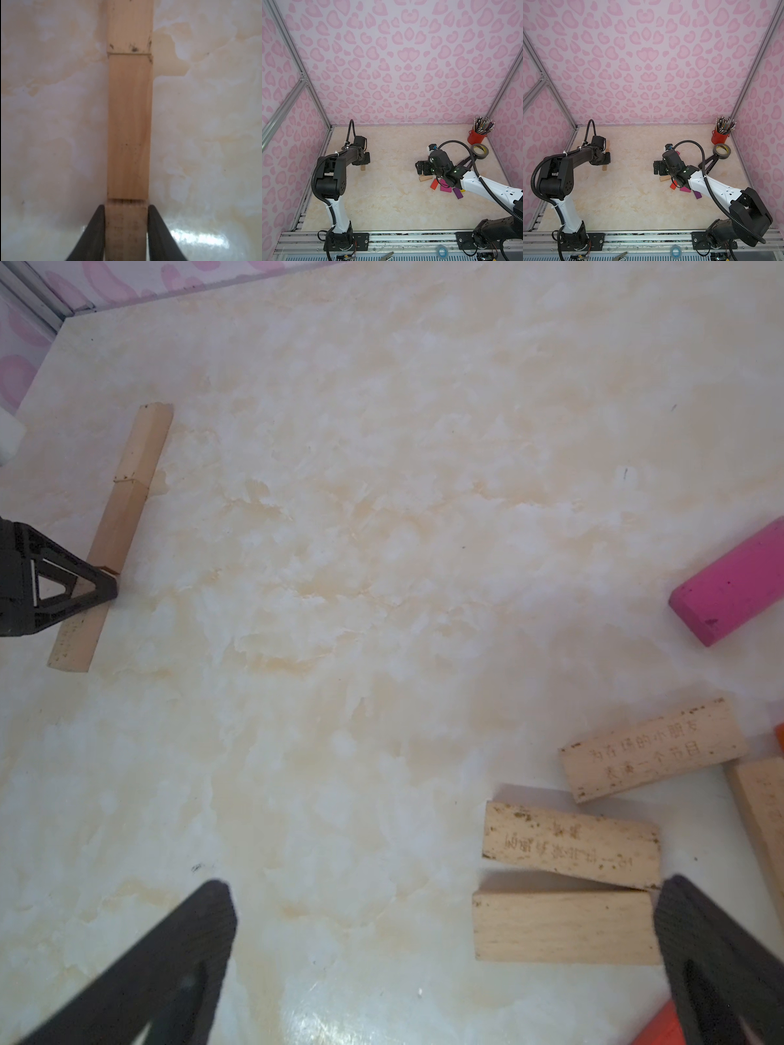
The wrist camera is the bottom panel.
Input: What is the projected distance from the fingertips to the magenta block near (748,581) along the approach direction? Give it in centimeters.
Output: Approximately 13.5 cm
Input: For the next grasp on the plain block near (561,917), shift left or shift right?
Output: Right
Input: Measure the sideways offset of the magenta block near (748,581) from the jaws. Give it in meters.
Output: Right 0.143 m
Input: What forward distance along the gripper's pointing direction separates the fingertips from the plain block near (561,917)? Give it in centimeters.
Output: Approximately 5.9 cm
